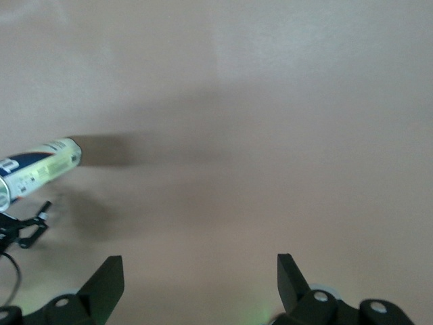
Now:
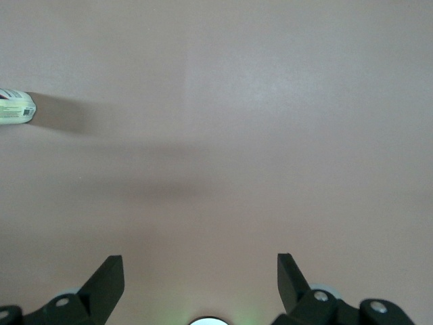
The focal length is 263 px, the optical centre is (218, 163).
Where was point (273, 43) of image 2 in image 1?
[314, 16]
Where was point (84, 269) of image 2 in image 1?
[163, 284]
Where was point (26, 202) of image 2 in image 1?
[98, 235]
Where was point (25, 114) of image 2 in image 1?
[73, 161]
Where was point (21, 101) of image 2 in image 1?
[66, 150]
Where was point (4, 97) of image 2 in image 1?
[51, 153]
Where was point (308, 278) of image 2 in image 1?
[393, 265]
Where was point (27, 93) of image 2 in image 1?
[69, 137]
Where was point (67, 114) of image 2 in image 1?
[110, 149]
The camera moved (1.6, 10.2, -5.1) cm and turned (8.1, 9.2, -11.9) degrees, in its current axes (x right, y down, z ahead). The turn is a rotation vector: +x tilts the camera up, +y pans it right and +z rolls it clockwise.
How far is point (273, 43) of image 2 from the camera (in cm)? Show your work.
Match in image 1: (314, 16)
Lens distortion: small
Without the rotation = (314, 16) rotated by (-8.1, -9.2, 11.9) degrees = (286, 83)
Disparity in y = 83 - 43 = 40 px
Pixels from centre = 83 - 163 = -80 px
Depth = (focal length * move down - pixels from centre * move ahead) / disparity = (263 * 10.2 - (-80) * (-5.1)) / 40 = (2682.6 - 408) / 40 = 2274.6 / 40 = 56.9 cm
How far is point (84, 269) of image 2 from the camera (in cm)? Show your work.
Match in image 1: (163, 284)
Lens distortion: small
Without the rotation = (163, 284) rotated by (-8.1, -9.2, 11.9) degrees = (79, 320)
Disparity in y = 320 - 269 = 51 px
Pixels from centre = 320 - 163 = 157 px
Depth = (focal length * move down - pixels from centre * move ahead) / disparity = (263 * 10.2 - 157 * (-5.1)) / 51 = (2682.6 - (-800.7)) / 51 = 3483.3 / 51 = 68.3 cm
